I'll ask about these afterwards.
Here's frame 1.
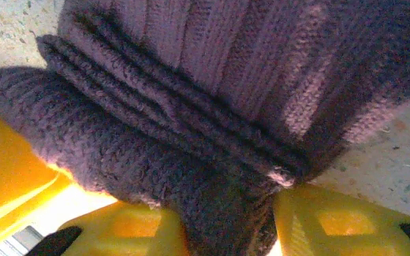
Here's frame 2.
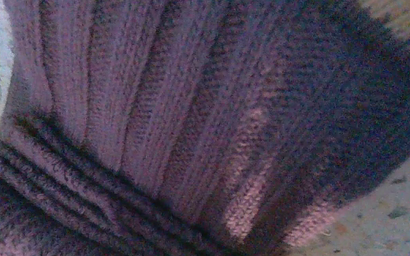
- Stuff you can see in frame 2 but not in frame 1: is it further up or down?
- Up.
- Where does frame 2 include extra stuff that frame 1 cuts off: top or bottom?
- Top.
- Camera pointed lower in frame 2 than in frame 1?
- No.
